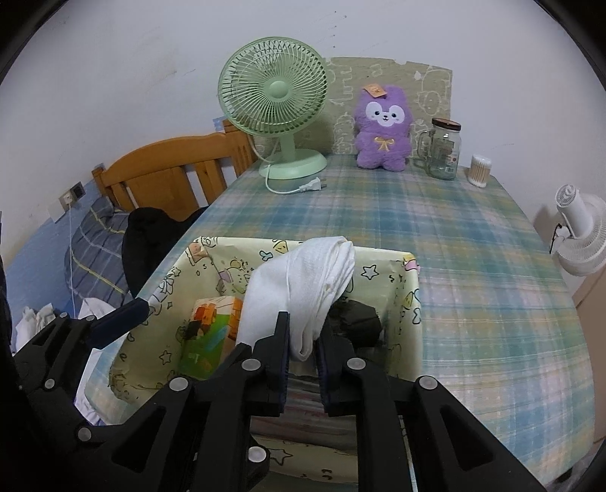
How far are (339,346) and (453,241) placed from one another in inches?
12.36

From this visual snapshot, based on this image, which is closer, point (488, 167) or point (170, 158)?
point (488, 167)

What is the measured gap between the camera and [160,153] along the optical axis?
67.9 cm

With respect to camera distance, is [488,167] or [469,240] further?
[488,167]

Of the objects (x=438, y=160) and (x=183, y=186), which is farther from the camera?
(x=183, y=186)

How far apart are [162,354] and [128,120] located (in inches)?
37.94

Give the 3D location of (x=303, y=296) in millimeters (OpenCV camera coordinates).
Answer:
(1, 18, 117)

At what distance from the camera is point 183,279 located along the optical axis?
190 millimetres

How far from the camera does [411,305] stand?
0.443 ft

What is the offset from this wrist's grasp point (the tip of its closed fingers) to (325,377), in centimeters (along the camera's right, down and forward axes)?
(0.8, 0.6, -5.2)

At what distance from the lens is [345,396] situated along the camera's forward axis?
0.07 m

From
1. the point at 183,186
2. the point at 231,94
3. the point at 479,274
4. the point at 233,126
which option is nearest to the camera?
the point at 479,274

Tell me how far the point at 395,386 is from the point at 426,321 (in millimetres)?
185

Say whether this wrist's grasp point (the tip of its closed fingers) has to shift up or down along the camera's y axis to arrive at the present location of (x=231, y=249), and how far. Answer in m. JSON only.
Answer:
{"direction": "up", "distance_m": 0.047}

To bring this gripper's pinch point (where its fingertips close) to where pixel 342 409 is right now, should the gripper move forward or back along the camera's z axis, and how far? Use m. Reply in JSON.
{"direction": "back", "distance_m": 0.062}

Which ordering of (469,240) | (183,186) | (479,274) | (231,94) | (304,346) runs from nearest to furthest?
(304,346) < (479,274) < (469,240) < (231,94) < (183,186)

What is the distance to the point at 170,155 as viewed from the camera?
0.68m

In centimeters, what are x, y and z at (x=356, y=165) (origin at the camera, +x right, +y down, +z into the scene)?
(13.6, -23.6, 53.5)

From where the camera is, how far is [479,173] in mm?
411

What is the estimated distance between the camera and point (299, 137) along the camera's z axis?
1.972 ft

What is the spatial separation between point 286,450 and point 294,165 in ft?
1.76

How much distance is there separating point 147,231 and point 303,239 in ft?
2.07

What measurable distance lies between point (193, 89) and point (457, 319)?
845mm

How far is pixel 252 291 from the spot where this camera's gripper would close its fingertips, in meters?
0.04

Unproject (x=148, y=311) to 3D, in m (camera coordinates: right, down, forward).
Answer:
(-0.115, 0.038, 0.146)

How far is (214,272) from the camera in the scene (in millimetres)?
225

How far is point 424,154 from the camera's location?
50.9 cm
